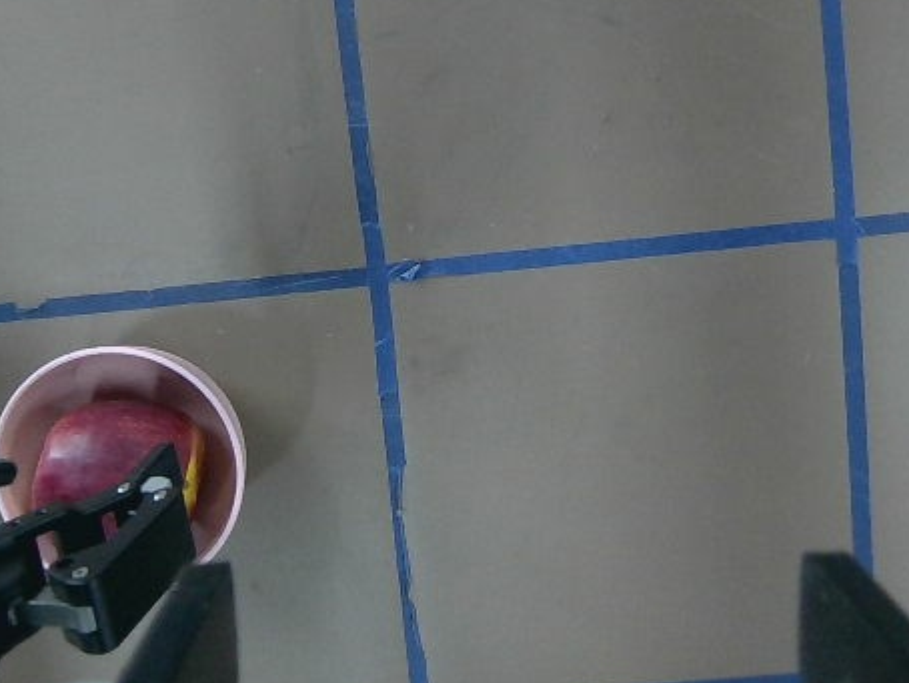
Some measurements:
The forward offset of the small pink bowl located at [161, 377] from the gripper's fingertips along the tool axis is 29.4 centimetres.
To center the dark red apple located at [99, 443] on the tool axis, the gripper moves 17.0 centimetres left and 5.9 centimetres down.
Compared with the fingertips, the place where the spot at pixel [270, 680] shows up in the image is lower.
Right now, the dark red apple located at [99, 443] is 31.3 centimetres from the gripper tips.
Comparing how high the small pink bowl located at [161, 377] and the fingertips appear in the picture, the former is higher.
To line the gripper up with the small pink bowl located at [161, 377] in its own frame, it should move 15.3 centimetres left and 3.8 centimetres down.
